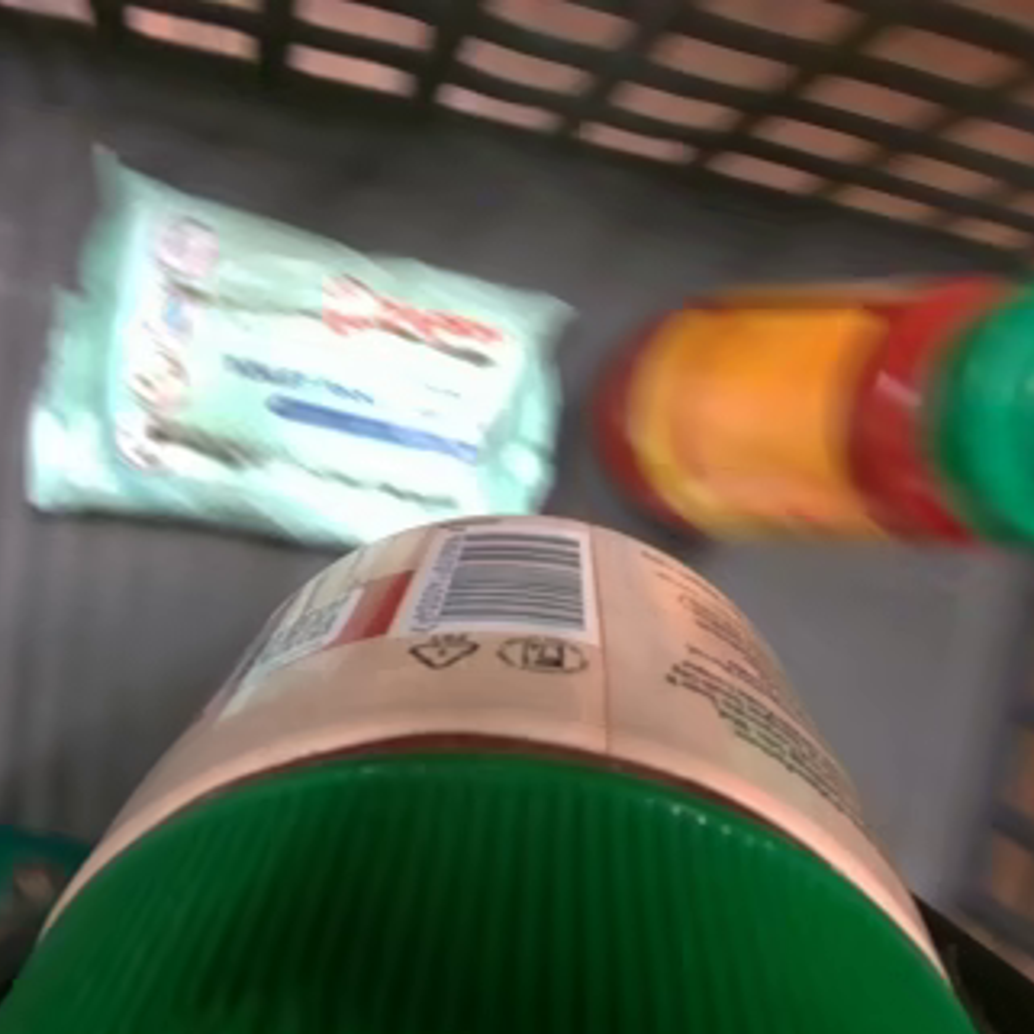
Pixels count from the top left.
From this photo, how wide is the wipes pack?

6.9 cm

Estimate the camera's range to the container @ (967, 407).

15.0 cm

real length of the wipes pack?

12.2 cm

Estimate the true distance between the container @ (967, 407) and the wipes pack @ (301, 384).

14.8 cm

